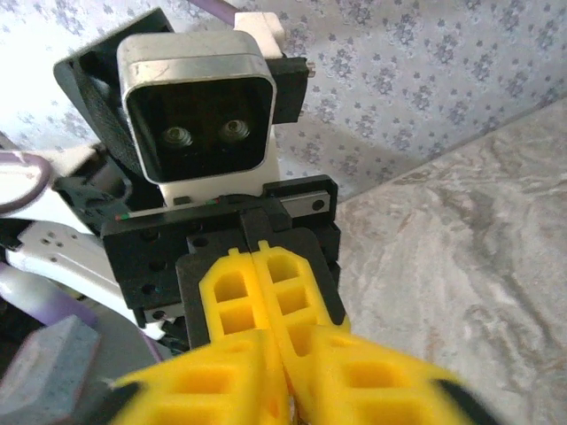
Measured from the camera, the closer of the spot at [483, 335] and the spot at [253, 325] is the spot at [253, 325].
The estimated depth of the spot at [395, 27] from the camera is 56.4 cm.
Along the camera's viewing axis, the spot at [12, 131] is 58.3 cm out.
